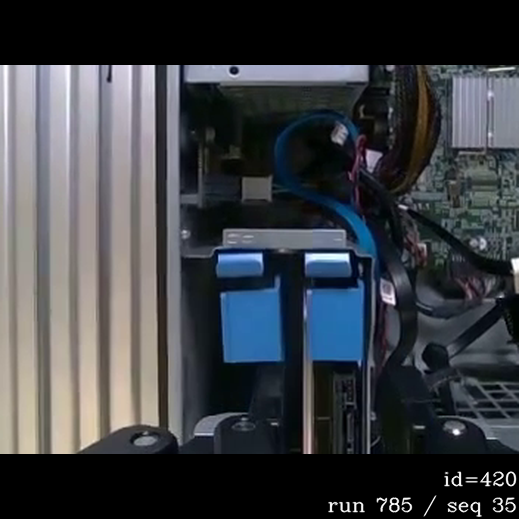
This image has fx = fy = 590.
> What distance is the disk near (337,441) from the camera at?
Maybe 22.1 cm.
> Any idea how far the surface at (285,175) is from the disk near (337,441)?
About 11.8 cm, straight-line.
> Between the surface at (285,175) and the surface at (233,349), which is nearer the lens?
It looks like the surface at (233,349) is nearer.
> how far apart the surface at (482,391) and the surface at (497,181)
About 11.9 cm.
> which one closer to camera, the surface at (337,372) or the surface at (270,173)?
The surface at (337,372) is nearer.
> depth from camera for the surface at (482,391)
Approximately 31.2 cm.
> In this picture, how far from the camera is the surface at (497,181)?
I'd say 33.1 cm.
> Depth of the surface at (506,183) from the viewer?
I'd say 33.1 cm.
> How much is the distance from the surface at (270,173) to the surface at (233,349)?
Roughly 9.0 cm.
